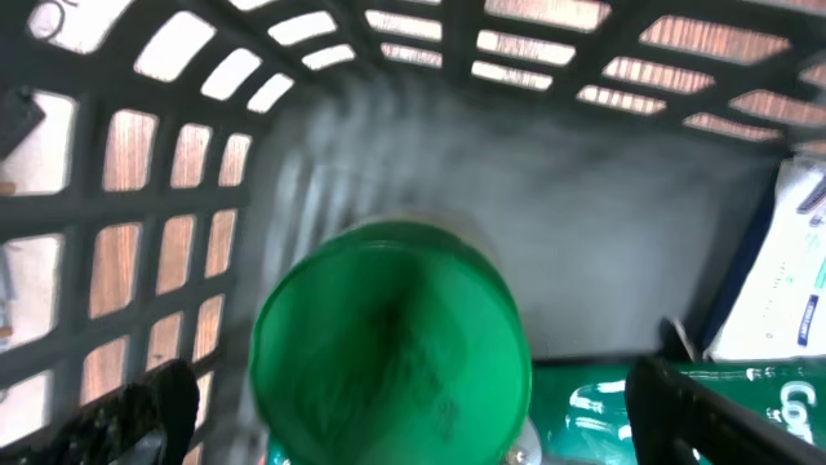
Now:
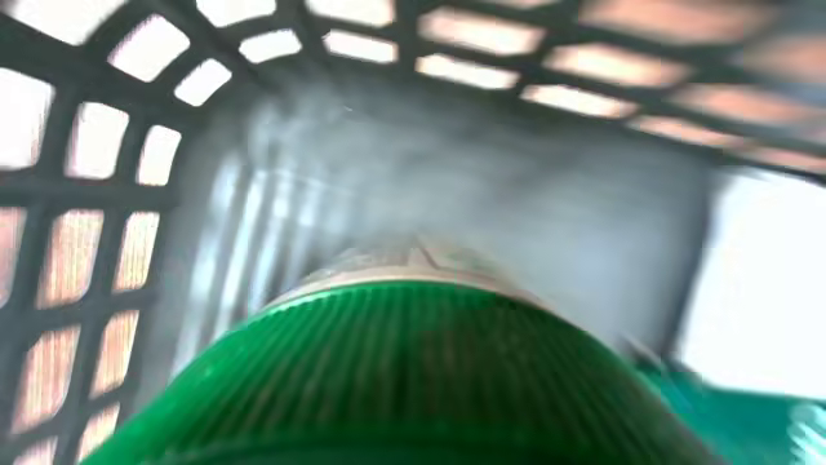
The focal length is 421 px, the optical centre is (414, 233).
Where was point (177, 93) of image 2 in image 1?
[249, 106]
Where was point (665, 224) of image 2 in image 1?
[695, 211]
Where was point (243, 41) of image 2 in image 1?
[305, 56]
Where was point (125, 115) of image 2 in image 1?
[211, 130]
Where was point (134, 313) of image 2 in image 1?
[220, 297]
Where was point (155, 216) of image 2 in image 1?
[233, 212]
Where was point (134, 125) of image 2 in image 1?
[217, 138]
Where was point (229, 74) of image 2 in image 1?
[291, 82]
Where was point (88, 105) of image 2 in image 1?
[186, 127]
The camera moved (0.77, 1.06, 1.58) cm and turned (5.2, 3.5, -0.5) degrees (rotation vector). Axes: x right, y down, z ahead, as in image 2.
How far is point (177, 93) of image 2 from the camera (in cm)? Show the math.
In image 1: (249, 106)
Lens distortion: small
With the camera's turn undone = (249, 106) rotated by (-5.2, -3.5, 0.5) degrees = (224, 142)
Disparity in y = 142 - 93 = 49 px
Pixels from centre = 142 - 233 = -91 px
Depth = (focal length * move down - pixels from centre * move ahead) / disparity = (421 * 1.06 - (-91) * 1.58) / 49 = (446.26 - (-143.78)) / 49 = 590.04 / 49 = 12.0 cm
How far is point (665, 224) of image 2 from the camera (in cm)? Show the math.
In image 1: (695, 211)
Lens distortion: small
With the camera's turn undone = (695, 211) rotated by (-5.2, -3.5, 0.5) degrees = (659, 252)
Disparity in y = 252 - 224 = 28 px
Pixels from centre = 252 - 233 = 19 px
Depth = (focal length * move down - pixels from centre * move ahead) / disparity = (421 * 1.06 - 19 * 1.58) / 28 = (446.26 - 30.02) / 28 = 416.24 / 28 = 14.9 cm
